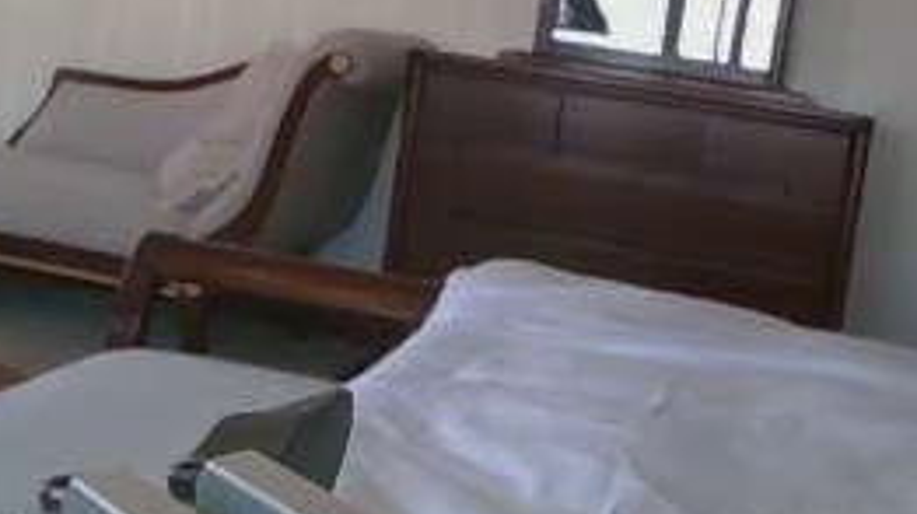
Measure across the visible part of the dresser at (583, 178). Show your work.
Actual size ≈ 113.8 cm
Opposite edges: (398, 153), (856, 215)
Size in the image = √((856 - 398)² + (215 - 153)²) = 462 px
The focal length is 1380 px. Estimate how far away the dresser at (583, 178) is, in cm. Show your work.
Depth = focal length · actual size / size in the image = 1380 · 113.8 / 462 = 339.9 cm
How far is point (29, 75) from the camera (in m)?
4.135
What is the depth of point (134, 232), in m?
3.310
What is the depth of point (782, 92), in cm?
371.6
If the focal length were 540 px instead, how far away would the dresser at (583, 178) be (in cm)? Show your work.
Depth = focal length · actual size / size in the image = 540 · 113.8 / 462 = 133.0 cm
